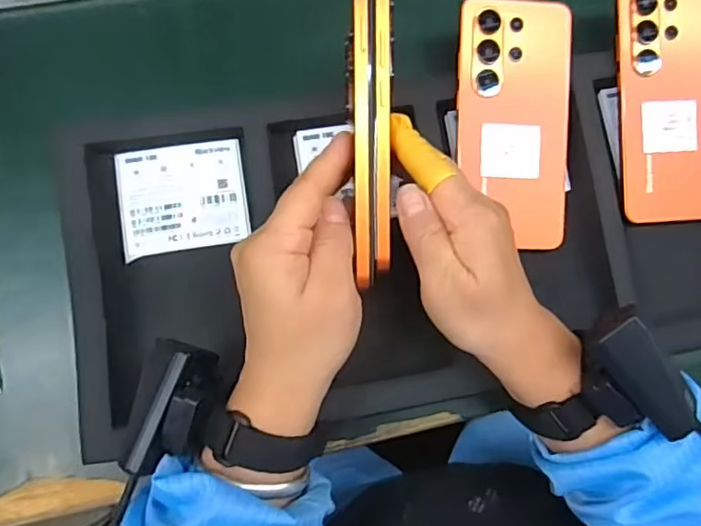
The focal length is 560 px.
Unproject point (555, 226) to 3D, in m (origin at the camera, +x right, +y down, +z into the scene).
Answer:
(0.143, -0.026, 0.377)

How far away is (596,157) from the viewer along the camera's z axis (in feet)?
1.217

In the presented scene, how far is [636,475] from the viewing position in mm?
280

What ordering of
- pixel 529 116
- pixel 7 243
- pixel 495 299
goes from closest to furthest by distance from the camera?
1. pixel 495 299
2. pixel 529 116
3. pixel 7 243

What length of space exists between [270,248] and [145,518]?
0.512ft

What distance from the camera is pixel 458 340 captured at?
0.300 meters

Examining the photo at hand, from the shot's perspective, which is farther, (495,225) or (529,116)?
(529,116)

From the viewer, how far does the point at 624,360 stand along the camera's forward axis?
275mm

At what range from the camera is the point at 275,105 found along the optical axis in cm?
40.9

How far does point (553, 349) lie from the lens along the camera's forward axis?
0.987ft

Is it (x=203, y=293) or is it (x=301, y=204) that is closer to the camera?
(x=301, y=204)

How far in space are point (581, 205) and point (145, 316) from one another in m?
0.304

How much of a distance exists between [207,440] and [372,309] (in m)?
0.127

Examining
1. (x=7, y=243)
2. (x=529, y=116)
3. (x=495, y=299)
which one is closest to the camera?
(x=495, y=299)

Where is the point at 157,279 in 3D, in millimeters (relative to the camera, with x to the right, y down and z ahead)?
(-128, 11, 399)

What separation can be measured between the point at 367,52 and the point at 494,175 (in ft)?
0.410

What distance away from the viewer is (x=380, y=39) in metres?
0.304

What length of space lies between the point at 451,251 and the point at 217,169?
0.620ft

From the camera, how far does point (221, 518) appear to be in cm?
28.1

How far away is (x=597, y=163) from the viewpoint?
14.58 inches

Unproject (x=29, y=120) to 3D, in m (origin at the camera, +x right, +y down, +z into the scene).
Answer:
(-0.215, -0.097, 0.411)

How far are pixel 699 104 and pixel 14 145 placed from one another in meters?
0.473

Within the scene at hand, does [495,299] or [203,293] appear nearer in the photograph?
[495,299]
